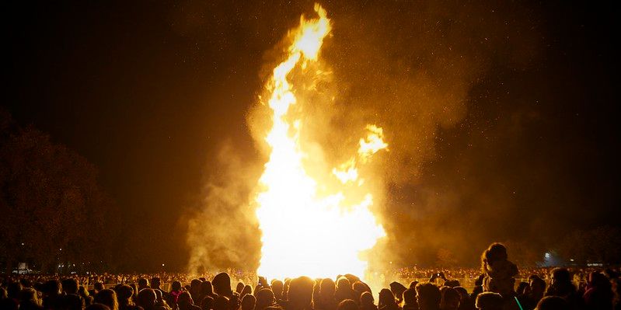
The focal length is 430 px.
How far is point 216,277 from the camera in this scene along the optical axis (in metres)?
7.08

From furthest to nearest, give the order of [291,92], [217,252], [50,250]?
[217,252] → [50,250] → [291,92]

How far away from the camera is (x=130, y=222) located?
54.2m

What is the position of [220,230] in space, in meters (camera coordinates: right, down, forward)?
(-10.05, 8.40, 47.66)

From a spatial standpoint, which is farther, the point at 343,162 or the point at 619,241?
the point at 619,241

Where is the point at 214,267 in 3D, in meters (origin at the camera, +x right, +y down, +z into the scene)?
(-10.99, 12.85, 48.75)

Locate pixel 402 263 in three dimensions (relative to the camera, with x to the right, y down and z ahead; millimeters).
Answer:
(14641, 17225, 67688)

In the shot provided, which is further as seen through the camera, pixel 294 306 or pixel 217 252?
pixel 217 252

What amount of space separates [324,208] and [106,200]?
3164cm

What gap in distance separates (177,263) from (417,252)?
3708 cm

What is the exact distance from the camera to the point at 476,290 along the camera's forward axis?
7023mm

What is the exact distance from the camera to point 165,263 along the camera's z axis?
55.4 meters

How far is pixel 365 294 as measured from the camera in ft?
18.9

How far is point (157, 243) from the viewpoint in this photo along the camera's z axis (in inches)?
2176

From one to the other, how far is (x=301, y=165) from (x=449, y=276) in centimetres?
1829

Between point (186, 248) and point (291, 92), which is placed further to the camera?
point (186, 248)

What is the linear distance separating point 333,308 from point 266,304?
102 centimetres

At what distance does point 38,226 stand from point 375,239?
25.3 m

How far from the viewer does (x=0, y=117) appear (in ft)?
96.5

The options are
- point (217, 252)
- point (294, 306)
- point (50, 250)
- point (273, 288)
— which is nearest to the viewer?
point (294, 306)

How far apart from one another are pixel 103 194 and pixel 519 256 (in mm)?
54599

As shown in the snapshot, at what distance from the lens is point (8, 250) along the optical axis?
3053 centimetres

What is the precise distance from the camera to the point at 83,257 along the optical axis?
40.4 m
